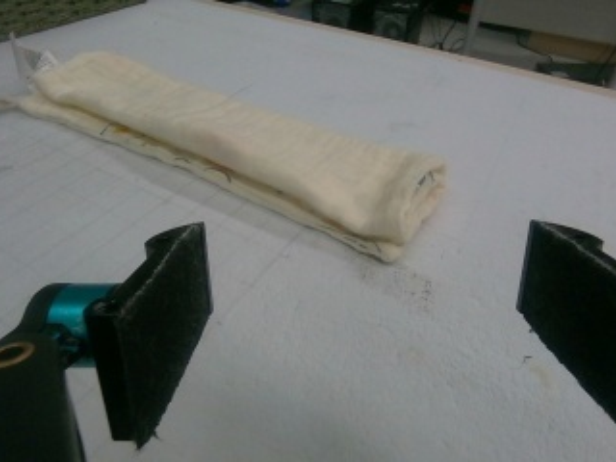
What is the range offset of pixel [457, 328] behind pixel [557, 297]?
Around 9 cm deeper.

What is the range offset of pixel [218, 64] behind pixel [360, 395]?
Around 23 cm deeper.

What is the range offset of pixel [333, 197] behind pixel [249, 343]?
Around 4 cm deeper.

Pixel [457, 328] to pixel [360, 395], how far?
Around 5 cm, point to point.

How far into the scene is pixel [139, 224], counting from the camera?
About 22 cm.

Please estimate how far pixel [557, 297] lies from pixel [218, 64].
They're about 37 cm apart.

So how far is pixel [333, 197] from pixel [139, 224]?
About 10 cm.

